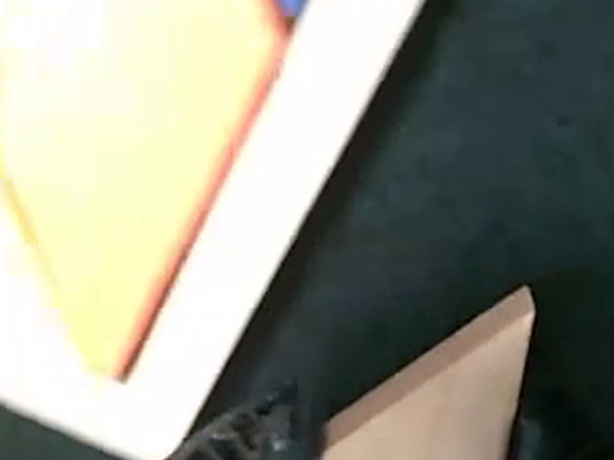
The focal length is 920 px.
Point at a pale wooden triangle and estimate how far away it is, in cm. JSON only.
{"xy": [416, 454], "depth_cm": 13.2}
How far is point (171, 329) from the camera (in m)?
0.12
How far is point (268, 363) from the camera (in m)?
0.13
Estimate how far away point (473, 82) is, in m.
0.12
